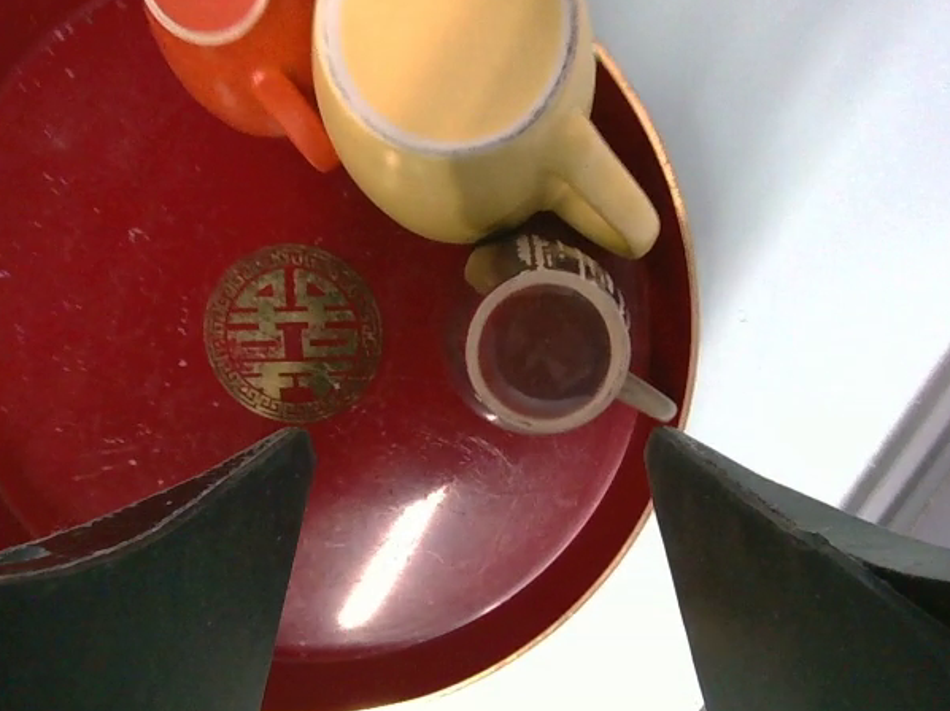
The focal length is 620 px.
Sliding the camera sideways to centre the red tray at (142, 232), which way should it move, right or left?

Left.

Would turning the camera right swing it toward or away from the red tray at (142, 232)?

Away from.

